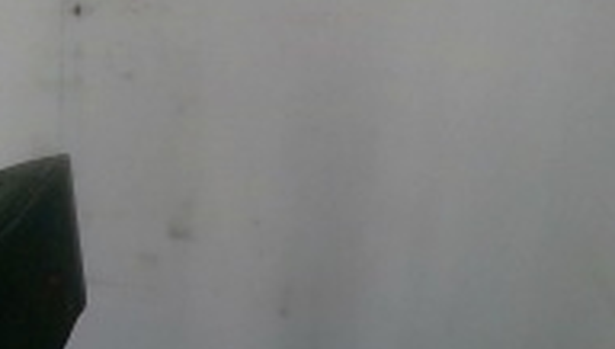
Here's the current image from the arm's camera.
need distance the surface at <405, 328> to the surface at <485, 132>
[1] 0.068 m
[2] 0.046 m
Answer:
1
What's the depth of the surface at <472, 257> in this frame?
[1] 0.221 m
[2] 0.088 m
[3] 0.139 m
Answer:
1
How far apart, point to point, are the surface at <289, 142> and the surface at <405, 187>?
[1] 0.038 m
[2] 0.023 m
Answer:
1
